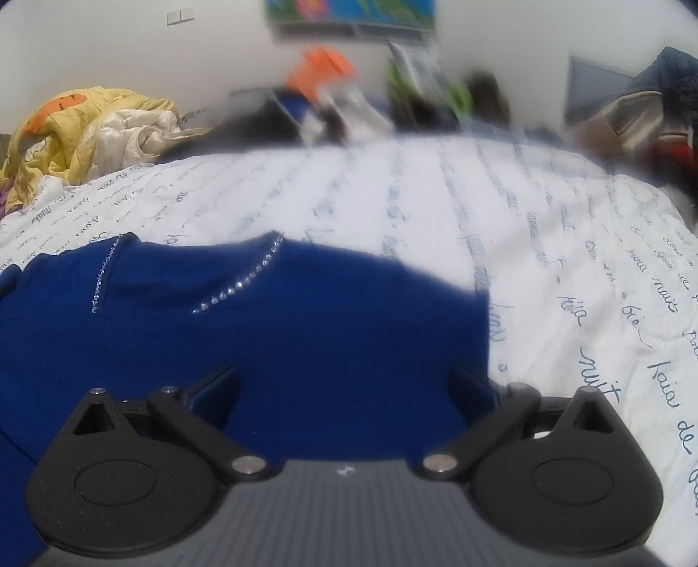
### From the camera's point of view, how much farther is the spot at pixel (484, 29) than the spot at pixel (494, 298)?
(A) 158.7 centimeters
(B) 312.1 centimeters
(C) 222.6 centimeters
(A)

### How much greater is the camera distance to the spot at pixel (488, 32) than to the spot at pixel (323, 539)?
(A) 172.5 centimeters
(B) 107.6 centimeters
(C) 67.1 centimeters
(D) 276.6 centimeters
(A)

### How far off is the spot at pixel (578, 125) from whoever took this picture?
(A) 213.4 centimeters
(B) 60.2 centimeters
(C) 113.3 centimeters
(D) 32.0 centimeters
(C)

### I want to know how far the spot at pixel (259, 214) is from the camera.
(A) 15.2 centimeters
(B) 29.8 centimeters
(B)

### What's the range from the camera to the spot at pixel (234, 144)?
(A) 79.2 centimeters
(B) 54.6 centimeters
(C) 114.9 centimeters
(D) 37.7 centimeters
(B)

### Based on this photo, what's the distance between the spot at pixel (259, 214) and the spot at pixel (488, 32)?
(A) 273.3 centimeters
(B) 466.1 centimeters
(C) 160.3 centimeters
(A)

